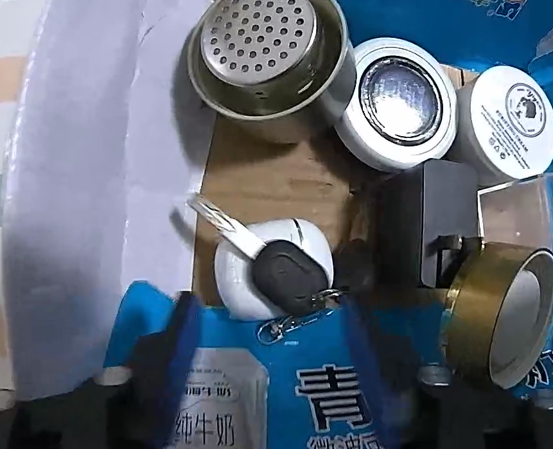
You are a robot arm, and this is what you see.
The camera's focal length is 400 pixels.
1. How far does the camera sit from the black charger @ (428, 223)?
A. 62.4cm B. 31.3cm C. 7.9cm D. 15.7cm
D. 15.7cm
2. Need the camera-distance difference: the black-headed key @ (286, 273) minus the perforated steel cup @ (268, 49).
A. 2.1cm B. 3.2cm C. 1.4cm D. 0.9cm
B. 3.2cm
3. How far is the point at (245, 124) away from the perforated steel cup @ (268, 49)?
A. 2.2cm B. 3.3cm
B. 3.3cm
4. the depth at the point at (245, 124)?
A. 22.9cm B. 15.6cm C. 10.7cm
B. 15.6cm
5. distance camera the point at (395, 387)
A. 8.1cm B. 13.1cm C. 5.0cm
A. 8.1cm
6. Relative to the camera, is the tin @ (502, 320) nearer than the white earbud case @ (242, 294)?
A. Yes B. No
A. Yes
7. From the camera's point of view, which is nearer: the point at (308, 167) or the point at (478, 257)?
A. the point at (308, 167) B. the point at (478, 257)
B. the point at (478, 257)
